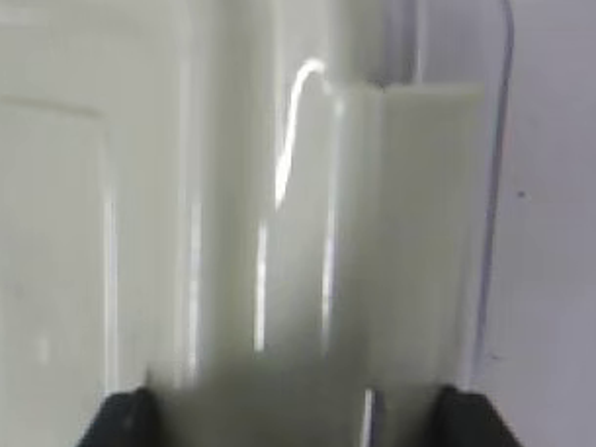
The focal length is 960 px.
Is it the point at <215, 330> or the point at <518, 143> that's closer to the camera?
the point at <215, 330>
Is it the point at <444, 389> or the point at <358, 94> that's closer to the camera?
the point at <358, 94>
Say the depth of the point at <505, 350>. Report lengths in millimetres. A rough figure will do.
160 millimetres
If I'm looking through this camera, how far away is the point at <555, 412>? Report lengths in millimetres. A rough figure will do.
156 millimetres
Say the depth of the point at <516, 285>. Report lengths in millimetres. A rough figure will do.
157 millimetres
